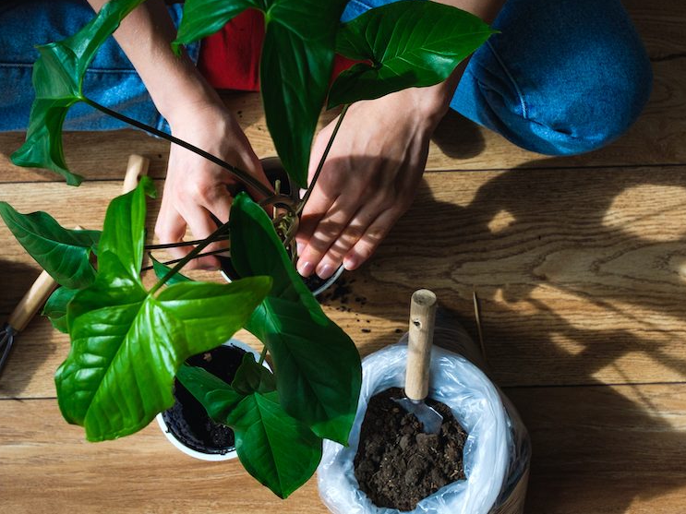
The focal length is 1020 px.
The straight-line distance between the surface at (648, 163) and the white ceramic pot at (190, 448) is 54.3 centimetres.
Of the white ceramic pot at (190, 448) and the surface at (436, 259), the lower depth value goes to the white ceramic pot at (190, 448).
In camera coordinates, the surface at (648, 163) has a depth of 104.0 centimetres.
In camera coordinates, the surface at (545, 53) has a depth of 89.9 centimetres.
